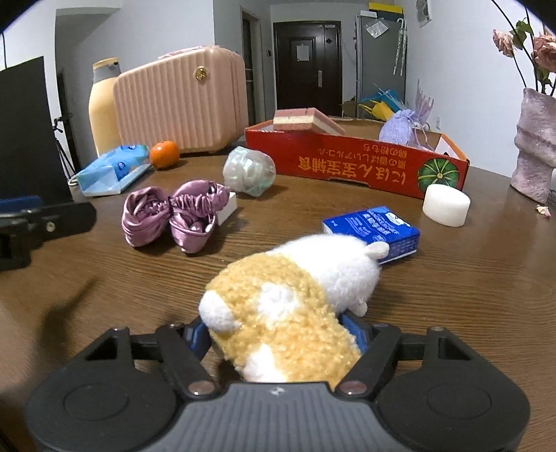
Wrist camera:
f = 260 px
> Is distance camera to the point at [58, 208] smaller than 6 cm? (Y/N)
N
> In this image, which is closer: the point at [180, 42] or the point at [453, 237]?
the point at [453, 237]
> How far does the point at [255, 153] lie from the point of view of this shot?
30.2 cm
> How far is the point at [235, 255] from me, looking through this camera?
23.1 cm
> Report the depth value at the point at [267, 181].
32.1 cm
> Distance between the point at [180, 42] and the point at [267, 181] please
292.4 cm
